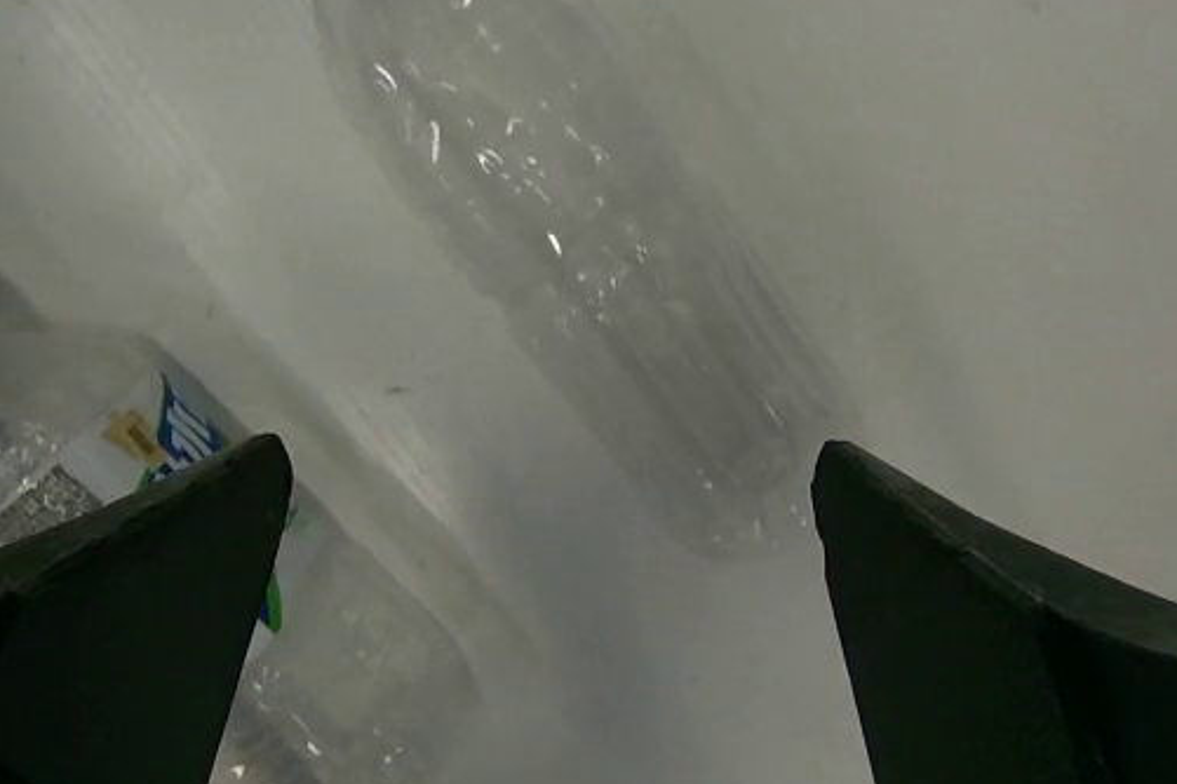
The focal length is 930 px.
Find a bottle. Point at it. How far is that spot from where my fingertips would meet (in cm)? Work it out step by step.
Where the fingertips would meet: pixel (546, 459), depth ≈ 14.9 cm
Bottle: pixel (480, 78), depth ≈ 24.8 cm
Ahead = object depth − fingertip depth = 24.8 − 14.9 = 9.9 cm
Right of the fingertips ≈ -2.2 cm
Down from the fingertips ≈ -9.0 cm
Total distance = √(ahead² + right² + down²) = √(9.9² + (-2.2)² + (-9.0)²) = 13.6 cm
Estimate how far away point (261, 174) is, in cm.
25.5
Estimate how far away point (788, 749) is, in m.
0.33
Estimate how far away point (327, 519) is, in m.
0.29
